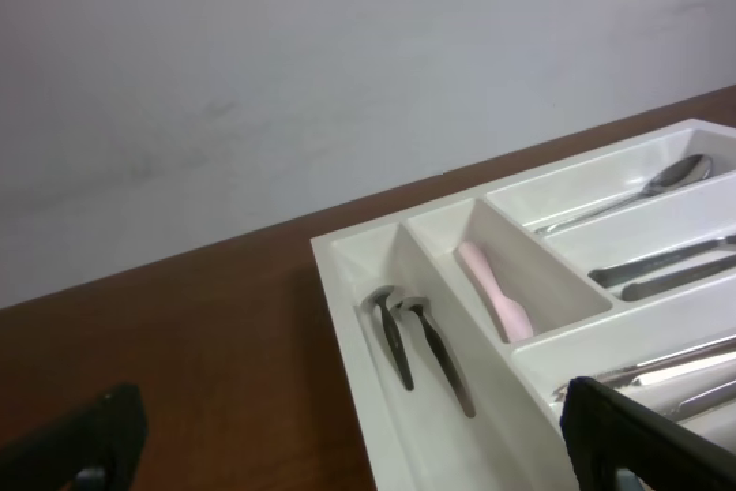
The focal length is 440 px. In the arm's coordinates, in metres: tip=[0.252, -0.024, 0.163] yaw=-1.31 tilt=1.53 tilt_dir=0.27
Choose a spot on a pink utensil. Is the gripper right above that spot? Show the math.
Pink utensil: at (514, 328)
Where the gripper would land: below the picture
Offset right in the picture ≈ 0.085 m
Offset up in the picture ≈ 0.200 m
Picture right, in the arm's axes = (cos(yaw), sin(yaw)) = (cos(-1.31), sin(-1.31)) = (0.258, -0.966)
Picture up, in the arm's axes = (-sin(yaw), cos(yaw)) = (0.966, 0.258)
Move = offset right * picture right + offset up * picture up = 0.085 * (0.258, -0.966) + 0.200 * (0.966, 0.258) = (0.215, -0.031) m
Target = tip + move = (0.252, -0.024) + (0.215, -0.031) = (0.467, -0.055) m
Distance to move = sqrt(0.215^2 + (-0.031)^2) = 0.217 m
Lined up (within 0.02 m)? 0.217 >= 0.02, so no
